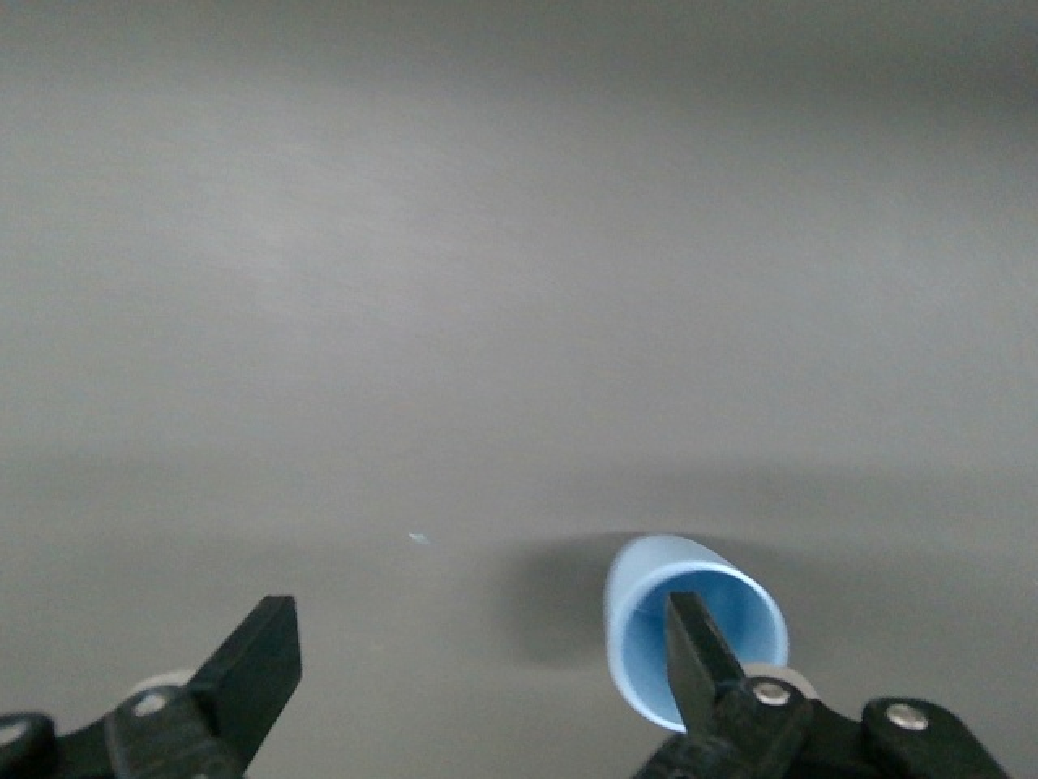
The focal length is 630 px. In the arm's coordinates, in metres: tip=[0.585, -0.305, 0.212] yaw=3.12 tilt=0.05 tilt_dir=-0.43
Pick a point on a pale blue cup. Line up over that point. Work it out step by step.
Pale blue cup: pixel (654, 567)
Spot straight below the gripper: (523, 474)
Offset right in the image ≈ 0.069 m
Offset up in the image ≈ -0.035 m
Image right, in the arm's axes = (cos(yaw), sin(yaw)) = (cos(3.12), sin(3.12)) = (-1.000, 0.022)
Image up, in the arm's axes = (-sin(yaw), cos(yaw)) = (-0.022, -1.000)
Move = offset right × image right + offset up × image up = 0.069 × (-1.000, 0.022) + (-0.035) × (-0.022, -1.000) = (-0.068, 0.037) m
Goal = tip + move = (0.585, -0.305) + (-0.068, 0.037) = (0.517, -0.268) m
Length of the move = √((-0.068)² + 0.037²) = 0.077 m
Already lined up (within 0.02 m)? 0.077 ≥ 0.02, so no
